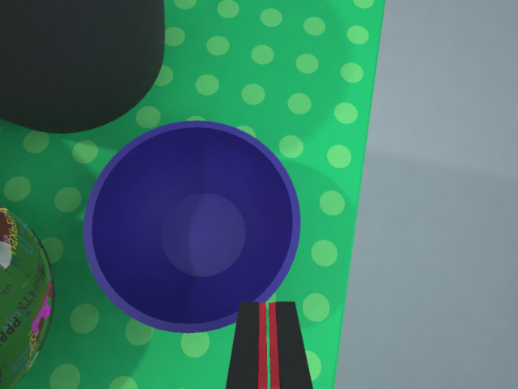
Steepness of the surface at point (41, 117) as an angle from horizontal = 81°
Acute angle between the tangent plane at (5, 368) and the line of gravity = 41°
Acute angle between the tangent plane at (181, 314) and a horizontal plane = 71°
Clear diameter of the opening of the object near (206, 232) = 10 centimeters
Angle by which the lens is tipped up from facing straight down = 15°
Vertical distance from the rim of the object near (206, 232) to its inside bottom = 5 centimeters
